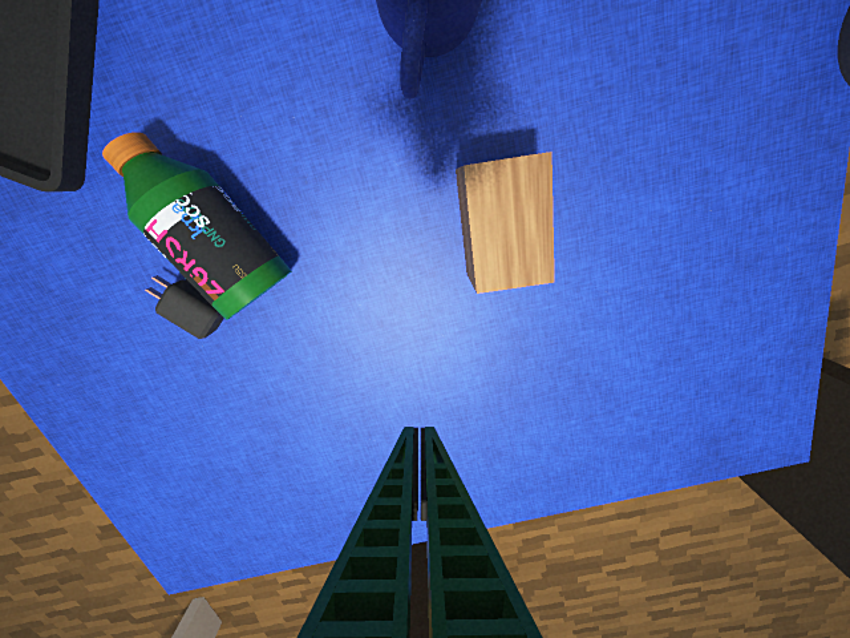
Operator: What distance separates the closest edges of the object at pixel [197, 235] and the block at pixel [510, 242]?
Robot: 0.137 meters
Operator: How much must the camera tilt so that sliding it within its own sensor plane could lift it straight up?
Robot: 70°
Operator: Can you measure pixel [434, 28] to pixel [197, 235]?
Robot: 0.194 meters
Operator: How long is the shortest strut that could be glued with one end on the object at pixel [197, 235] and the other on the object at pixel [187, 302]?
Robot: 0.013 meters
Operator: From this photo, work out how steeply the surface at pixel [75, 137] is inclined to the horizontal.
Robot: 90°
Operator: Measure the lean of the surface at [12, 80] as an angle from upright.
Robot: 90°
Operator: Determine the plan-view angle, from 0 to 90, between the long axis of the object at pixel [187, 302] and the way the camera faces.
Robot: 50°
